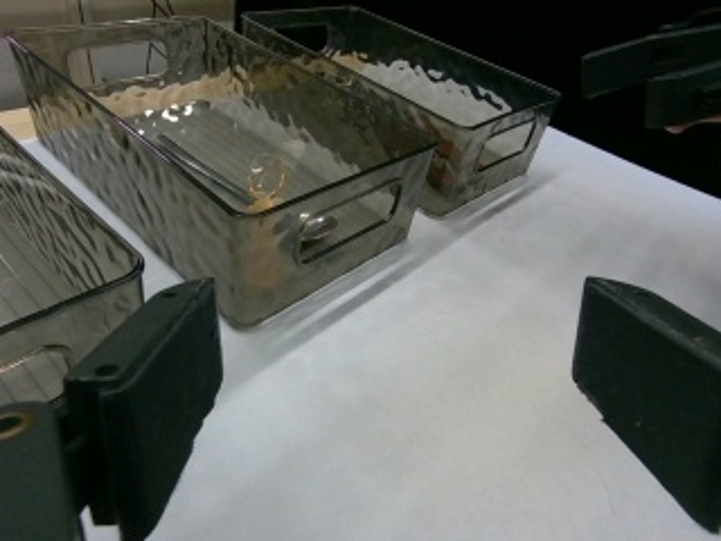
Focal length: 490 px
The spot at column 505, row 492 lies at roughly 0.22 meters from the camera.
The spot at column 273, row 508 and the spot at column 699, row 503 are 0.16 meters apart.
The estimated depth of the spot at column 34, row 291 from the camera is 0.26 meters.
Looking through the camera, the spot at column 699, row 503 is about 0.07 meters away.
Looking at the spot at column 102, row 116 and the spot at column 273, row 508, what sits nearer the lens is the spot at column 273, row 508.
